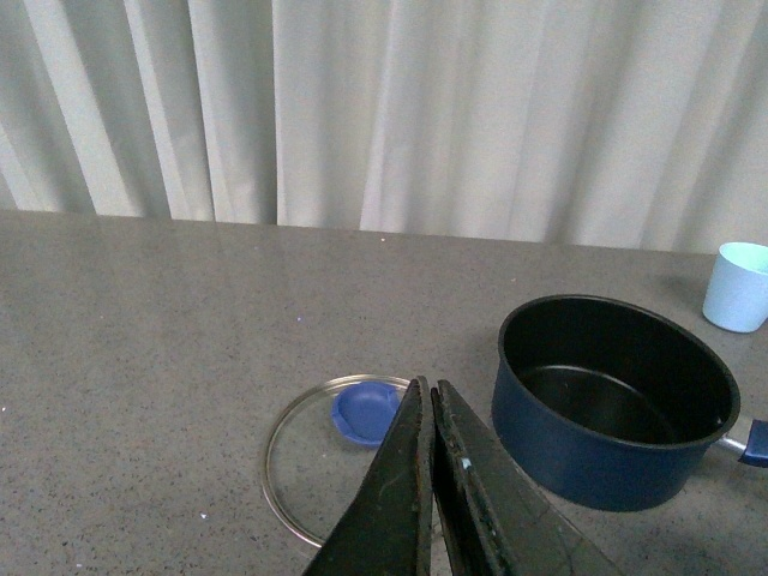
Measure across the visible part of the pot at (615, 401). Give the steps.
True size ~ 17.0 cm
Edges: (630, 304), (630, 510)
Size in the image = 510 - 304 = 206 px
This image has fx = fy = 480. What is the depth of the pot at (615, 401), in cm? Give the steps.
Distance from the camera = focal length * true size / size in the image = 480 * 17.0 / 206 = 39.6 cm
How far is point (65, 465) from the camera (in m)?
0.366
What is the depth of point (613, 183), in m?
0.663
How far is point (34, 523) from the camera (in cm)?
32.4
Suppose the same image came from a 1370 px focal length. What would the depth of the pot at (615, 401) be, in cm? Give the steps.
Distance from the camera = focal length * true size / size in the image = 1370 * 17.0 / 206 = 113.1 cm
